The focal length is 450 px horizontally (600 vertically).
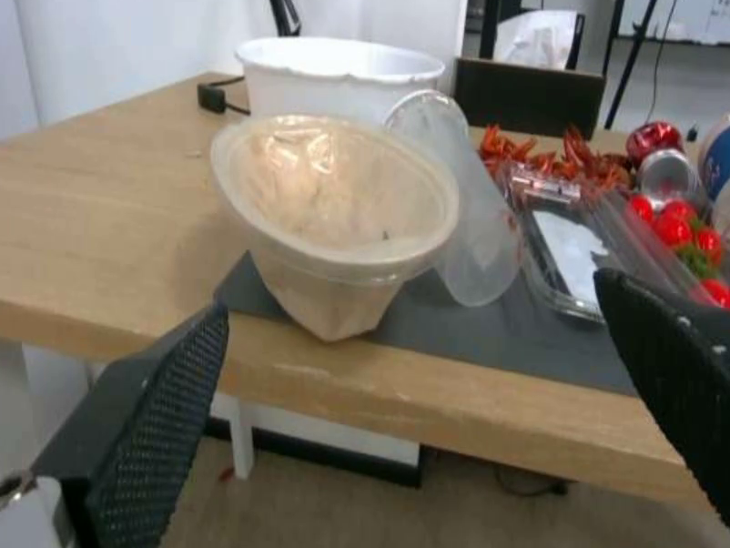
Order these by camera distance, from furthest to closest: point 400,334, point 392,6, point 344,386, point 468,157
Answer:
point 392,6 > point 468,157 > point 400,334 > point 344,386

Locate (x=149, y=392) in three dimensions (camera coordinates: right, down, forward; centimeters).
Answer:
(-3.9, 1.6, 8.2)

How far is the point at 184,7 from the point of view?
0.818 m

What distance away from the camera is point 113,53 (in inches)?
34.42

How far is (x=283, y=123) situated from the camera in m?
0.343

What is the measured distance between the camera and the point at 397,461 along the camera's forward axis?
1.088 metres

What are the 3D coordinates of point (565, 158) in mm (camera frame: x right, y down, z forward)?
(223, -95, 484)

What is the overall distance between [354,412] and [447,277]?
0.089 m

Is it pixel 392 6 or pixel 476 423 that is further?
pixel 392 6

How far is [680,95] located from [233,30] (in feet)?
8.869

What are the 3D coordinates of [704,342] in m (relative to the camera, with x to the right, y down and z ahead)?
(0.062, 0.009, 0.079)

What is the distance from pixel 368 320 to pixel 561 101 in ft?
1.789

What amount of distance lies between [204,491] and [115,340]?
90.7 centimetres

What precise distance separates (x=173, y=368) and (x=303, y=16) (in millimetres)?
783

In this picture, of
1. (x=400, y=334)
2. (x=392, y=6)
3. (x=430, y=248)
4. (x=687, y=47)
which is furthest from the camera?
(x=687, y=47)

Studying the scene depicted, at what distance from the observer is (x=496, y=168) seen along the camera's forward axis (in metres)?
0.415

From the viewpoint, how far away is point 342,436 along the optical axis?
1.099 meters

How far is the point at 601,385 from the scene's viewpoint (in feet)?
0.784

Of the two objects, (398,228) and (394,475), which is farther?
(394,475)

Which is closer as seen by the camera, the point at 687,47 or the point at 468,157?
the point at 468,157

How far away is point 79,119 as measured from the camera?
0.548 m

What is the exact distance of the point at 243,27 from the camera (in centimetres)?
81.1

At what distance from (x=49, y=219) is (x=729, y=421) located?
410 millimetres
